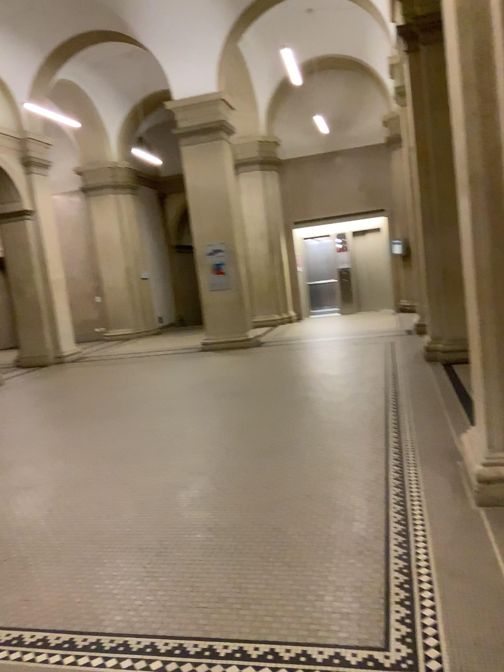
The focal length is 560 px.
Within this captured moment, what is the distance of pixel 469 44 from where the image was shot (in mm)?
3000

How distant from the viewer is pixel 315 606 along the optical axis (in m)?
2.37

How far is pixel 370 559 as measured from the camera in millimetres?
2684

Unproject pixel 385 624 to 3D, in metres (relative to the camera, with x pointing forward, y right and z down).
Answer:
(2.20, 0.53, 1.17)

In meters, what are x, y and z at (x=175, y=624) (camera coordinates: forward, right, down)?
(2.34, -0.31, 1.24)

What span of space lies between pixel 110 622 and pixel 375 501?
1.63 m

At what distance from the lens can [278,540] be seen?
2.97m

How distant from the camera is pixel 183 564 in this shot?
283 cm

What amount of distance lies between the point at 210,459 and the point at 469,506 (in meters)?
2.00

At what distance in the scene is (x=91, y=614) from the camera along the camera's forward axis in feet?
8.16

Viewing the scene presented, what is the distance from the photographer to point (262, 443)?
183 inches

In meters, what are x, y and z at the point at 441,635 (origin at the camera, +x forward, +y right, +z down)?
(2.11, 0.72, 1.16)

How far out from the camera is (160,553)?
9.73 ft

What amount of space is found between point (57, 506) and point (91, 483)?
0.40 m

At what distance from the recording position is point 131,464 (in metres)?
4.44
